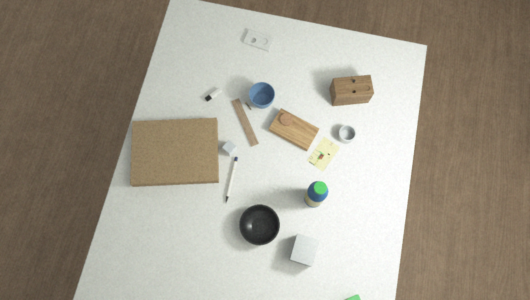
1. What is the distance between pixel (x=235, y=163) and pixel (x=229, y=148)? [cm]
approx. 4.4 cm
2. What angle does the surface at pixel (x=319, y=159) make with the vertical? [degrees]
approx. 90°
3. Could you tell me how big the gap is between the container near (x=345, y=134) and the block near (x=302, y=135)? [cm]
approx. 5.3 cm
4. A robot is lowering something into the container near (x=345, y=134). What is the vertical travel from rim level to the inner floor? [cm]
approx. 2.9 cm
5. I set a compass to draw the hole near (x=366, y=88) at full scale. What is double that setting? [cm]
approx. 1.7 cm
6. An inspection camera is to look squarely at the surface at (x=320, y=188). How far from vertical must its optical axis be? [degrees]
approx. 0°
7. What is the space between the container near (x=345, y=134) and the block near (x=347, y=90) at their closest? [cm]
approx. 6.9 cm
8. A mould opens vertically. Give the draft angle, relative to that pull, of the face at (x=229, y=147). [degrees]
approx. 89°
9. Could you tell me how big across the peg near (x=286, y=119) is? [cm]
approx. 3.5 cm
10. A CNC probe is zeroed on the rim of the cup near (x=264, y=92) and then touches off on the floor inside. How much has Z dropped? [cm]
approx. 4.9 cm
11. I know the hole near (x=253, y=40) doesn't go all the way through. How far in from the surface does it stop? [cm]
approx. 0.8 cm
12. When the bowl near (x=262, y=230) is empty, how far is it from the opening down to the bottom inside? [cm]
approx. 3.3 cm
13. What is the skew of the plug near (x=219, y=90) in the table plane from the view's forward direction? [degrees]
approx. 48°
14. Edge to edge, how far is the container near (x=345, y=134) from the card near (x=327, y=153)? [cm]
approx. 1.3 cm
